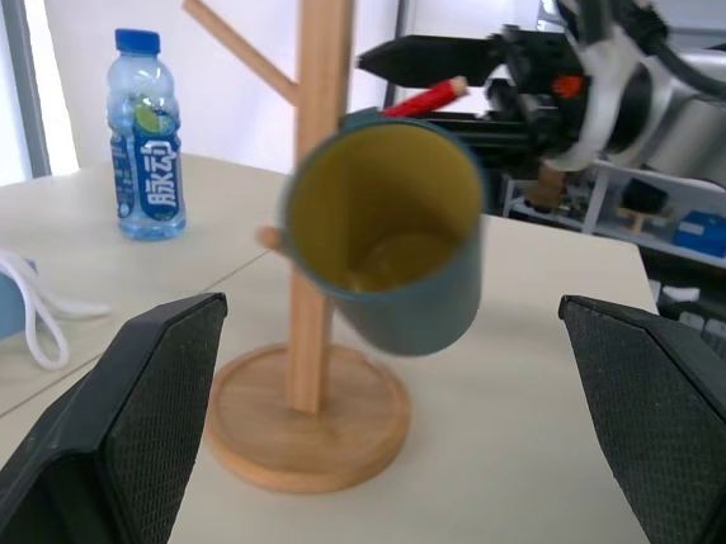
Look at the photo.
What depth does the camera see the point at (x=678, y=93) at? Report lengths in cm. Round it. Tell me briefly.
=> Estimated at 26 cm.
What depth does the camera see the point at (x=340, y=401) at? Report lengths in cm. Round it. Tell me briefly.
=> Estimated at 32 cm.
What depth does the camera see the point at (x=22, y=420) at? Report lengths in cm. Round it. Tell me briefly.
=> Estimated at 29 cm.
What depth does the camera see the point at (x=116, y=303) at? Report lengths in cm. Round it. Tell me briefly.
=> Estimated at 41 cm.
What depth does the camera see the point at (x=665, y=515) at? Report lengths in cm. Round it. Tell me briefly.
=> Estimated at 7 cm.
